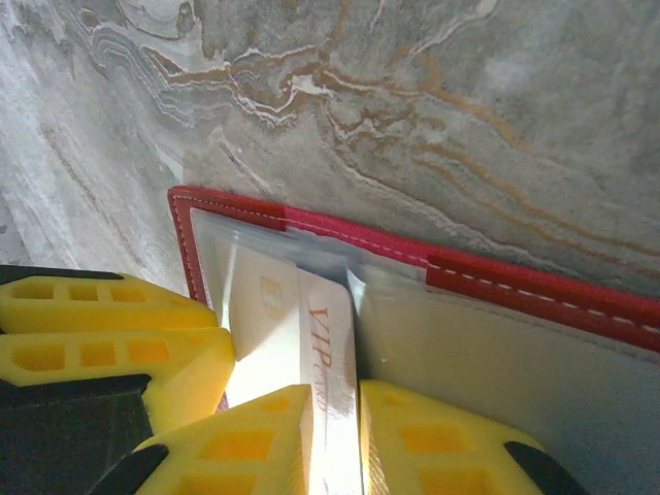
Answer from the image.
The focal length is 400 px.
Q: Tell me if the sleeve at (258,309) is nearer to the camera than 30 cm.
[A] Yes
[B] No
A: [A] Yes
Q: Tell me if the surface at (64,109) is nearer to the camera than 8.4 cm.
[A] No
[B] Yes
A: [A] No
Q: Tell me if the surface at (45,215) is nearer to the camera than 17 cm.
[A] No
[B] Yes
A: [A] No
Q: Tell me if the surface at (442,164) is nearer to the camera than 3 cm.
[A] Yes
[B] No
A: [B] No
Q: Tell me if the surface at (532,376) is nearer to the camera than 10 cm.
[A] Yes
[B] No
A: [A] Yes
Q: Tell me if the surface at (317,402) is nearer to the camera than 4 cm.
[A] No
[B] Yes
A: [A] No
